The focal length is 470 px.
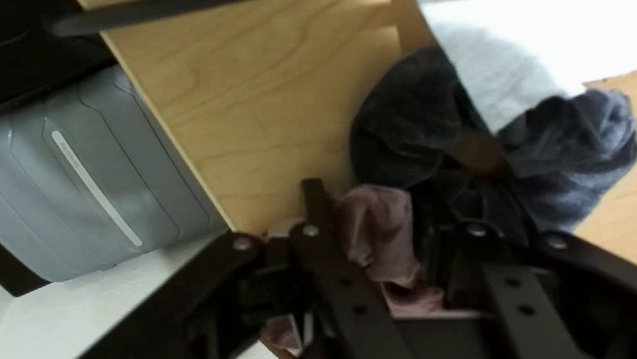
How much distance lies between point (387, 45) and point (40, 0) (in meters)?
0.623

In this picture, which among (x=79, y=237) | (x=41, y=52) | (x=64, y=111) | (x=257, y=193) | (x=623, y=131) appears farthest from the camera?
(x=79, y=237)

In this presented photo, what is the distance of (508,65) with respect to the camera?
137 millimetres

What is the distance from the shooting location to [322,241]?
126 millimetres

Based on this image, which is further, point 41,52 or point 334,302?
point 41,52

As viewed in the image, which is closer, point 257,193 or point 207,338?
point 207,338

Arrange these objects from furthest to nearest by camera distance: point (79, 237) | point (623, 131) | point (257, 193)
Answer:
point (79, 237), point (257, 193), point (623, 131)

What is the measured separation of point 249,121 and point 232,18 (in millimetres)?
34

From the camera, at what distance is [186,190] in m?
0.811

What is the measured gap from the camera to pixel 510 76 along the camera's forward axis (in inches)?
5.42

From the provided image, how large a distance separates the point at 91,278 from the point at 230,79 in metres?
0.971

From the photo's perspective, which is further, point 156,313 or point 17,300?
point 17,300

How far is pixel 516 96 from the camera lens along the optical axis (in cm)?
13.8

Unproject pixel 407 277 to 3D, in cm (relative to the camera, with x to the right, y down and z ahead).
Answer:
(2.8, 3.1, 15.1)

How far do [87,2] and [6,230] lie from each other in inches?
32.98

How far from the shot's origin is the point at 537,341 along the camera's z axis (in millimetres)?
83

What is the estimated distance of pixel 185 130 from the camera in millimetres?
155

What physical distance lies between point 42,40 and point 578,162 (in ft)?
2.289

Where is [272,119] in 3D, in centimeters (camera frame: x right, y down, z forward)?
(-1.6, -2.0, 15.8)

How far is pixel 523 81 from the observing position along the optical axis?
13.7 centimetres

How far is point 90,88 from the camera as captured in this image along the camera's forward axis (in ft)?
2.324

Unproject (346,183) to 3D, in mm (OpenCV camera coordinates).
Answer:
(10, 2, 176)
